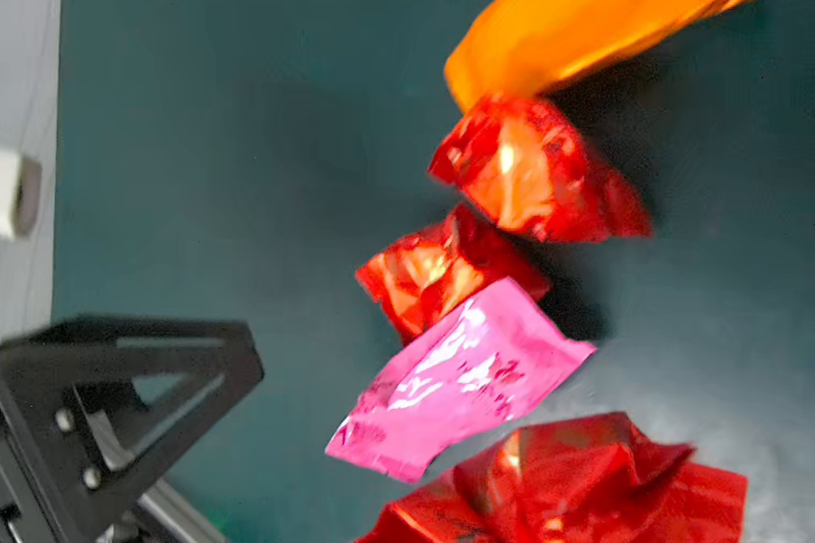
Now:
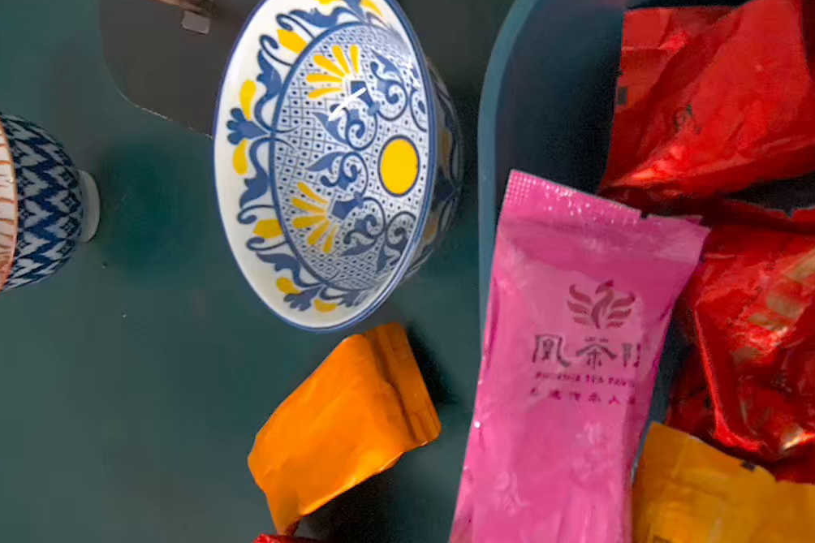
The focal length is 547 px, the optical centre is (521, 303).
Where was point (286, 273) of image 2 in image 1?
out of view
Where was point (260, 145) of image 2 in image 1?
out of view
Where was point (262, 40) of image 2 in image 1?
out of view
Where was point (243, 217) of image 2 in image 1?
out of view
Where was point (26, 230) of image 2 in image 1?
out of view
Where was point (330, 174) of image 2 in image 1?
out of view
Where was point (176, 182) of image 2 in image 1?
out of view
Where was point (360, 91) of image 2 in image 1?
out of view
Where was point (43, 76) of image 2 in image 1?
out of view
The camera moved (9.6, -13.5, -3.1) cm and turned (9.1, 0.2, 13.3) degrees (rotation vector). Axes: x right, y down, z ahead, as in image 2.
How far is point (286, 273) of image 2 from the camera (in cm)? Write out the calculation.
Match in image 1: out of view, so can't triangulate
Estimated depth ≈ 22.4 cm
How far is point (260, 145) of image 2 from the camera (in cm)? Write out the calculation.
Match in image 1: out of view, so can't triangulate
Estimated depth ≈ 23.1 cm
